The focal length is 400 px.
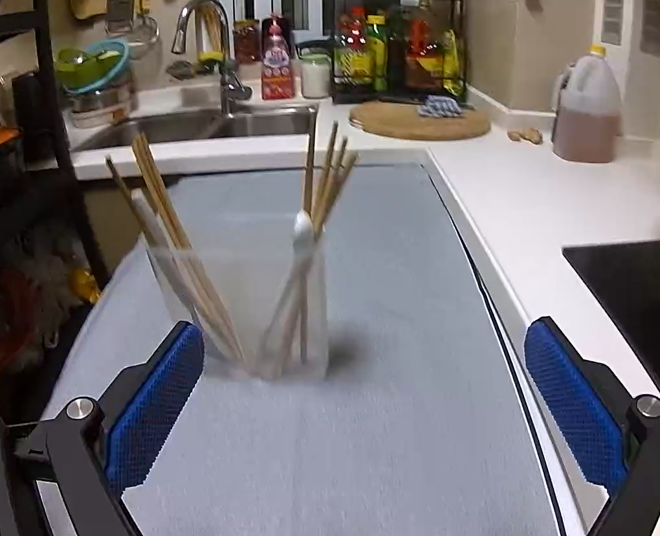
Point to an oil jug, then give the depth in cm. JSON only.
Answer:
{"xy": [587, 109], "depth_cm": 60.9}

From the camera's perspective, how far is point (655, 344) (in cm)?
28.1

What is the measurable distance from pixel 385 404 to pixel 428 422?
43 millimetres

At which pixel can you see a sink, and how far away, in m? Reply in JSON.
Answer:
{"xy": [208, 125], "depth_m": 1.058}

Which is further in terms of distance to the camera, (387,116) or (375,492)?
(387,116)

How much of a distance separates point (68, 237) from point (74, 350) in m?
0.595

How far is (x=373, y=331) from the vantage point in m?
0.420

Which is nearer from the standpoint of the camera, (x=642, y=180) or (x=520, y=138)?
(x=642, y=180)

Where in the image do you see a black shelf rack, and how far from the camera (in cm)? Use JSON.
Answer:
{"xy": [44, 50], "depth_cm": 58.1}

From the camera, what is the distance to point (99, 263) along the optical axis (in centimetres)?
90.8

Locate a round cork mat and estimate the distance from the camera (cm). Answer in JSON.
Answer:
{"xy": [418, 123], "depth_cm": 83.4}

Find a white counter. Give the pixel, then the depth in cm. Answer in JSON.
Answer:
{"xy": [525, 206], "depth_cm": 52.7}

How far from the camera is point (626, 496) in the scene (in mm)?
46

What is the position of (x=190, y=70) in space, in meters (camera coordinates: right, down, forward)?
(-0.429, -0.569, 1.026)

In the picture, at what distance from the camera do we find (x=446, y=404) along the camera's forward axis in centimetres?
33.5

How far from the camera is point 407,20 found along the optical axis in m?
1.017

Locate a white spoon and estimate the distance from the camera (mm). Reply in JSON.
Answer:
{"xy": [301, 232], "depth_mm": 281}

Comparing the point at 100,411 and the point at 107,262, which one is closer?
the point at 100,411

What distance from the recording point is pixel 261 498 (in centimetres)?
27.2

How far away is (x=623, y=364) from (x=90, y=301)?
3.615 ft

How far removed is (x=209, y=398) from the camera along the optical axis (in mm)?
355

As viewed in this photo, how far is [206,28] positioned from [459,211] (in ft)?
3.657

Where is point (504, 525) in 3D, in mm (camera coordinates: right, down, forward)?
(123, 200, 232)
